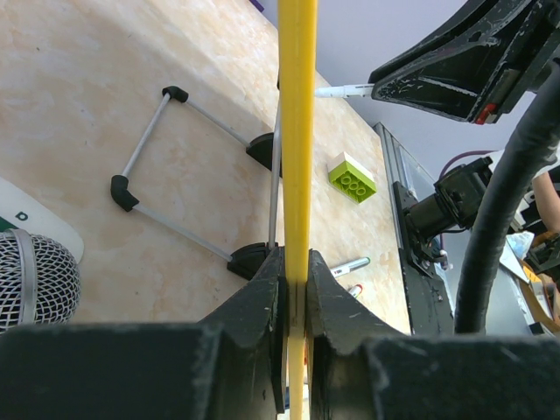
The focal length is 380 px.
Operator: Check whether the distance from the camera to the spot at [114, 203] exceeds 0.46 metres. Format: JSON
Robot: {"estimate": false}
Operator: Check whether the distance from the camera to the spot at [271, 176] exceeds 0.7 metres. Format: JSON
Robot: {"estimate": false}
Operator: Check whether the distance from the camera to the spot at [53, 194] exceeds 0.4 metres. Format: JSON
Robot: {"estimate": false}
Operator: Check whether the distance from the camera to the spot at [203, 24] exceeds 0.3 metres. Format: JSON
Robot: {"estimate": true}
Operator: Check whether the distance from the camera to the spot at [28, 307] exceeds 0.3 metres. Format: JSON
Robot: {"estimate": false}
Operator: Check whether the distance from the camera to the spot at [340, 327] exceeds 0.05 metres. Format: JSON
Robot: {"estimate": true}
